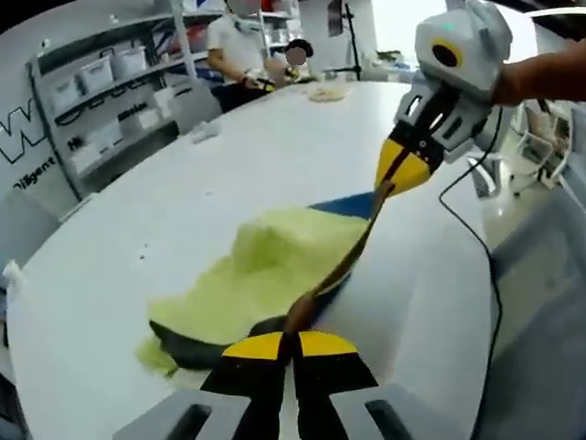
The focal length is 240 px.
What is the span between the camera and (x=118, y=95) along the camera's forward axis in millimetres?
1864

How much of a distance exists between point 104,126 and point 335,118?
2.058m

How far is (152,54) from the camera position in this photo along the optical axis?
6.641 ft

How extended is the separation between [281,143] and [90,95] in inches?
69.42

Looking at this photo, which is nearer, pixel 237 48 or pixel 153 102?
pixel 237 48

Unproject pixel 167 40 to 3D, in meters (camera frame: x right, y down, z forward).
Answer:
(-1.517, -2.227, 2.083)

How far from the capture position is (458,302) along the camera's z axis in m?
0.256

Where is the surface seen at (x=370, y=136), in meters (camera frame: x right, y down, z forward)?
(0.242, -0.257, 0.696)

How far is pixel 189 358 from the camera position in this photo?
238 millimetres

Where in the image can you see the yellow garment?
(278, 262)

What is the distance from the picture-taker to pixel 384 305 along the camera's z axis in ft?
0.918

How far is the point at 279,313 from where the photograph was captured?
27.6 centimetres

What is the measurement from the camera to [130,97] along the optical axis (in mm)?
2014

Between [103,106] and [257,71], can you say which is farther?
[103,106]

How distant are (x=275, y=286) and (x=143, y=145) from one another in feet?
8.567

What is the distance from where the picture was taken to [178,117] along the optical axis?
1.815 metres

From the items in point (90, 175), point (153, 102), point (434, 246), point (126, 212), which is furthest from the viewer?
point (153, 102)

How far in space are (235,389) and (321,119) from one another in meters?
0.950
